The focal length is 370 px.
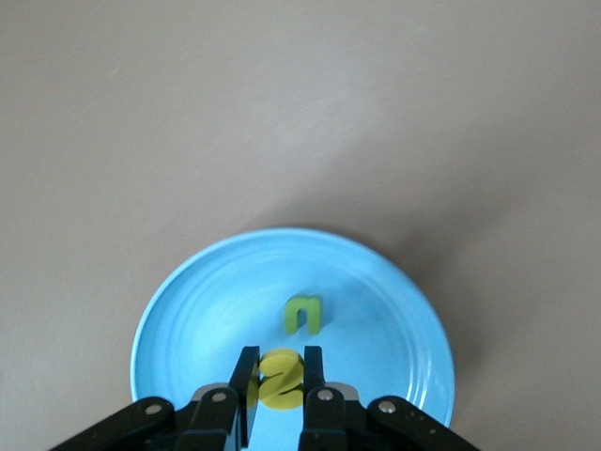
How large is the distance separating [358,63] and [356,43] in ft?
0.04

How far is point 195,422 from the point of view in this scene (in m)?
0.10

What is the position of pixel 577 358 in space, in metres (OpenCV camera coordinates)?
(0.175, 0.082, 0.230)

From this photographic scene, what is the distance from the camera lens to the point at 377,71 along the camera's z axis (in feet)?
0.70

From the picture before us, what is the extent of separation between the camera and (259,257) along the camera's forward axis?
22.8 cm

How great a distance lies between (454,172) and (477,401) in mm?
152

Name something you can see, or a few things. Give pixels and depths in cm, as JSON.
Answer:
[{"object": "green arch letter", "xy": [303, 315], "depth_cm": 23.3}]

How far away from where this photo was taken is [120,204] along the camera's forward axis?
236 mm

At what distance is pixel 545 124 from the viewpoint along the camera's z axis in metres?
0.21

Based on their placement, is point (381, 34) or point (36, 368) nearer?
point (381, 34)

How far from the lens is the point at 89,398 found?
259 mm

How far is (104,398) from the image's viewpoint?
258 mm

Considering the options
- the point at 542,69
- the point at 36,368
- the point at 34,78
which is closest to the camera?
the point at 542,69

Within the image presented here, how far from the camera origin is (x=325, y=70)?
0.707ft

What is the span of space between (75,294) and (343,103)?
21.9 centimetres

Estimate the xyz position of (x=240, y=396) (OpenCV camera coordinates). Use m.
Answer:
(-0.022, 0.058, 0.125)

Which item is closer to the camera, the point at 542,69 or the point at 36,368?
the point at 542,69

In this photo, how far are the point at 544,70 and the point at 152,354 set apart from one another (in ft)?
0.96
